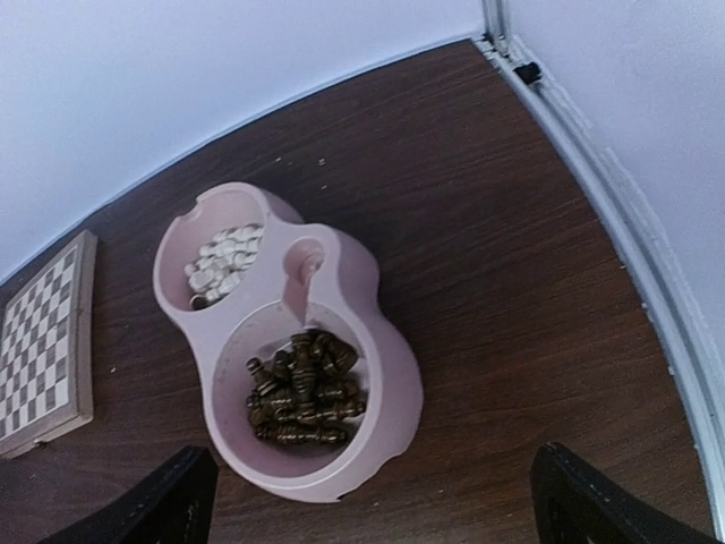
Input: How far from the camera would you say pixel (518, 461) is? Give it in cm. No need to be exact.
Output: It's about 22 cm away.
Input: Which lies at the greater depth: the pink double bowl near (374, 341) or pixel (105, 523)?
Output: I'd go with the pink double bowl near (374, 341).
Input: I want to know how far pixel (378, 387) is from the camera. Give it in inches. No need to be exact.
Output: Pixel (378, 387) sits about 9 in away.
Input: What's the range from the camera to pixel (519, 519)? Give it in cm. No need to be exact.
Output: That's 20 cm.
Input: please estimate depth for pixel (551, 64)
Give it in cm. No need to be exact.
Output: Maybe 36 cm.
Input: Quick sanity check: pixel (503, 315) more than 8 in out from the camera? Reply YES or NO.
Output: YES.
